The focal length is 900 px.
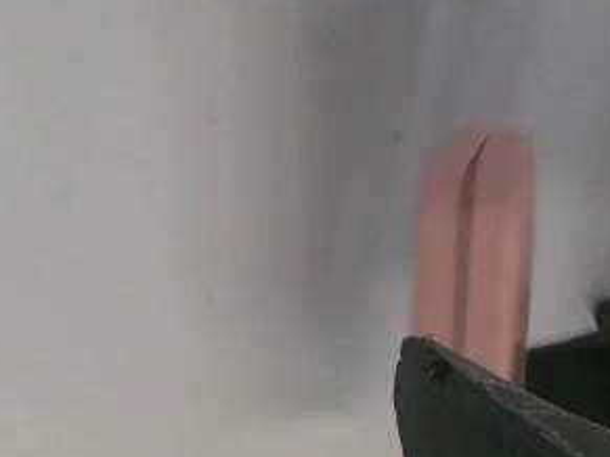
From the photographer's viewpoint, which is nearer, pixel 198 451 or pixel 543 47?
pixel 198 451

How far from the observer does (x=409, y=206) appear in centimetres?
41.7

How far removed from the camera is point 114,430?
31.7 centimetres

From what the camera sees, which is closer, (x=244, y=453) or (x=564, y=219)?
(x=244, y=453)

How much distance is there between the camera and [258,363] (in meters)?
0.366

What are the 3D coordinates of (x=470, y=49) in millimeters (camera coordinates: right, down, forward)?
(71, -80, 425)

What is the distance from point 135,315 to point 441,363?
0.645ft

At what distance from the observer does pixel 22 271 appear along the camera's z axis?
0.907ft

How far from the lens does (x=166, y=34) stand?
11.82 inches

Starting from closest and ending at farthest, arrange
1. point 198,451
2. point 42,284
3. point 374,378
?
point 42,284 → point 198,451 → point 374,378

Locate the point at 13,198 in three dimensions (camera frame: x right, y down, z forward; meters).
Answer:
(-0.091, -0.010, 0.269)

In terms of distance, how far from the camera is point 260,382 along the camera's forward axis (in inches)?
14.50

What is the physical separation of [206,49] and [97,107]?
0.049m

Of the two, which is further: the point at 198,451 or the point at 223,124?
the point at 198,451

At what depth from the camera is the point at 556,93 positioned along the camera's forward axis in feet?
1.593

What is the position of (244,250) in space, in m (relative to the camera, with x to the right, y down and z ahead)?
(-0.025, 0.009, 0.347)

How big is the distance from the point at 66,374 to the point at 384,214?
0.545 ft

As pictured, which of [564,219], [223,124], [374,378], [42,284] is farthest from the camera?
[564,219]

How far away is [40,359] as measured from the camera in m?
0.288

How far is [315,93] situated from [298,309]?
8.8cm

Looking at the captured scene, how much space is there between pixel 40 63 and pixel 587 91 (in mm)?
330

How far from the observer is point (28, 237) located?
0.904 ft

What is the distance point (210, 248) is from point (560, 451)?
9.58 inches
